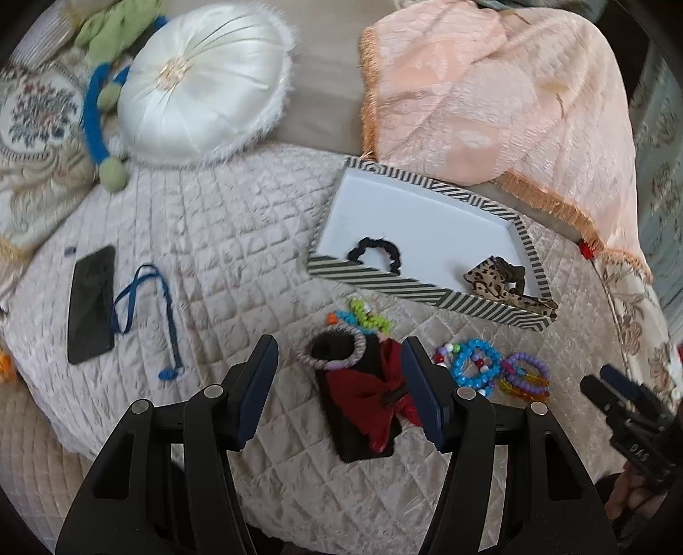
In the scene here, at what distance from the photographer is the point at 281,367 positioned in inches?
8.48

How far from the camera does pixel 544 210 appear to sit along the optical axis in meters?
0.44

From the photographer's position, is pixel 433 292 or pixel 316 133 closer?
pixel 433 292

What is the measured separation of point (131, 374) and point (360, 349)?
0.707 ft

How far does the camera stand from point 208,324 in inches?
8.98

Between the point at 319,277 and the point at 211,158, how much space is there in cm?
30.2

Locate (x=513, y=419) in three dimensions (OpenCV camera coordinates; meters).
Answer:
(0.057, 0.045, 0.063)

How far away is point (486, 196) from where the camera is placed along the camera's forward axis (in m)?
0.48

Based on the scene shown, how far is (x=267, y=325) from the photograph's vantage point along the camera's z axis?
24.0 cm

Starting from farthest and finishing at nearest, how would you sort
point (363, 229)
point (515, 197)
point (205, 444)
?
point (515, 197)
point (363, 229)
point (205, 444)

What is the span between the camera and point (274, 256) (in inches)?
11.67

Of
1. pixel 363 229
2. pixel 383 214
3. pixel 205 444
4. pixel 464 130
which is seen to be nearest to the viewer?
pixel 205 444

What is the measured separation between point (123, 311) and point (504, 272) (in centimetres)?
46.7

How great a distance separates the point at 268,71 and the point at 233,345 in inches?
16.75

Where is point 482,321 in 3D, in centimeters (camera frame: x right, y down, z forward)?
(17.4, 5.0, 28.0)

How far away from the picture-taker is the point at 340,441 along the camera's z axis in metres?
0.17

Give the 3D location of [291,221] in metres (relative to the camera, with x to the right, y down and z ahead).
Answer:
(-0.062, -0.077, 0.339)

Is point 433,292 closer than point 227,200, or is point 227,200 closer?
point 433,292

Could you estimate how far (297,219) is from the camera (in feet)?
1.13

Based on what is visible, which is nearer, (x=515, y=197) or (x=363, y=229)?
(x=363, y=229)

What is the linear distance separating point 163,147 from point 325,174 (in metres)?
0.30

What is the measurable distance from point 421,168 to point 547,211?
0.32 metres

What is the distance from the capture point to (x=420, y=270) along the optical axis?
0.31 meters
